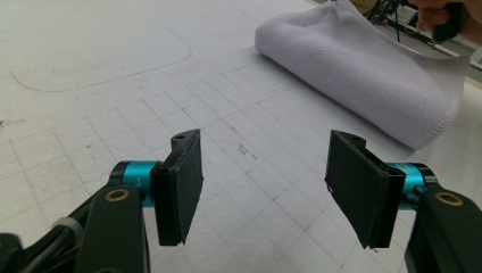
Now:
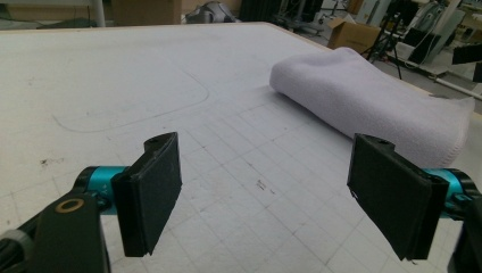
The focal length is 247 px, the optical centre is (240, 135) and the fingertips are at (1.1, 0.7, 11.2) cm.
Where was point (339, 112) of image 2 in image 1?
[326, 81]
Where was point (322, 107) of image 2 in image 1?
[309, 75]
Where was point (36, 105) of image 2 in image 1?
out of view
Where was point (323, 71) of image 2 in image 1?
[311, 32]
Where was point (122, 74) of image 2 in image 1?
[93, 28]
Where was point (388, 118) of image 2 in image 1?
[378, 87]
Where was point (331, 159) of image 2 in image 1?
[319, 124]
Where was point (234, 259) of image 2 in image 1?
[210, 226]
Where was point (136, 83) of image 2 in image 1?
[110, 39]
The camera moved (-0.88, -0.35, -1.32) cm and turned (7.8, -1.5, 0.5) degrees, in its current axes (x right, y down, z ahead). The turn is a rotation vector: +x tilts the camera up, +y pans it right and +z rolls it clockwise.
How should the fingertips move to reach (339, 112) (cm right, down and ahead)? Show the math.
Same point in image 1: (326, 81)
Lens distortion: small
With the camera's turn undone = (326, 81) rotated by (-7.8, 1.5, -0.5) degrees = (331, 114)
Parallax in x = 331 - 339 = -8 px, too small to triangulate
Depth by eye ≈ 24.3 cm
Right of the camera = (x - centre x) * depth / focal length = (339 - 240) * 24.3 / 247 = 9.7 cm
Down from the camera = (y - centre y) * depth / focal length = (112 - 135) * 24.3 / 247 = -2.3 cm
From the fingertips = (right, down, depth) - fingertips = (9.7, -2.3, 24.3) - (1.1, 0.7, 11.2) = (8.6, -3.0, 13.1) cm
Would the fingertips close on that exact spot? no
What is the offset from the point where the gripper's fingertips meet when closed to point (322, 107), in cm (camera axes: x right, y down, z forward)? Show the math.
Same point in image 1: (309, 75)
Lens distortion: small
With the camera's turn undone = (309, 75) rotated by (-7.8, 1.5, -0.5) degrees = (314, 109)
Parallax in x = 314 - 322 = -8 px, too small to triangulate
Depth by eye ≈ 25.4 cm
Right of the camera = (x - centre x) * depth / focal length = (322 - 240) * 25.4 / 247 = 8.4 cm
Down from the camera = (y - centre y) * depth / focal length = (107 - 135) * 25.4 / 247 = -2.9 cm
From the fingertips = (right, down, depth) - fingertips = (8.4, -2.9, 25.4) - (1.1, 0.7, 11.2) = (7.3, -3.6, 14.2) cm
Would the fingertips close on that exact spot? no
